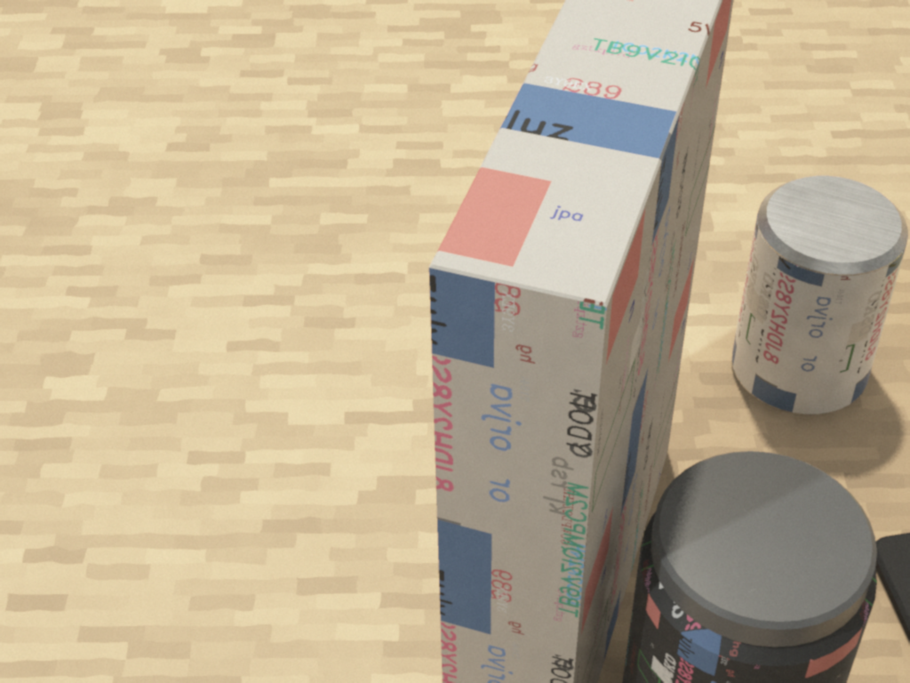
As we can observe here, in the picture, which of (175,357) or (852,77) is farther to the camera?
(852,77)

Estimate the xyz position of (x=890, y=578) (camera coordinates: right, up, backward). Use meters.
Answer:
(0.208, -0.113, -0.690)

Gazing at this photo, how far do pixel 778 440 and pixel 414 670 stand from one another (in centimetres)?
23.4

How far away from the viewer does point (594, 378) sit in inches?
17.09

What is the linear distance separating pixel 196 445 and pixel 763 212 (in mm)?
317

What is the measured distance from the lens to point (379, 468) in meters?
0.752

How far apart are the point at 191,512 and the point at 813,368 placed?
326 millimetres

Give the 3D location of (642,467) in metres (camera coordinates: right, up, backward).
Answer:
(0.082, -0.055, -0.633)

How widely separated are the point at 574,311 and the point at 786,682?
0.192m

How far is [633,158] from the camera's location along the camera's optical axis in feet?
1.502

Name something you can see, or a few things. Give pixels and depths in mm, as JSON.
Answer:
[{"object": "can", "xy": [817, 293], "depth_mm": 707}]

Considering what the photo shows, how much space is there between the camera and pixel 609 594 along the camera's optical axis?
61.8cm

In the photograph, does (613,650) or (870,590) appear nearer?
(870,590)

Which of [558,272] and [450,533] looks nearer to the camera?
[558,272]

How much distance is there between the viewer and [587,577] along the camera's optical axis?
0.522 metres

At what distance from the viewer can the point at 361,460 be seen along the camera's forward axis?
0.756m

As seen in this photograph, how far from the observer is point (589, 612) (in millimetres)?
556

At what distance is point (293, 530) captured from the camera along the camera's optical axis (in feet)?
2.376
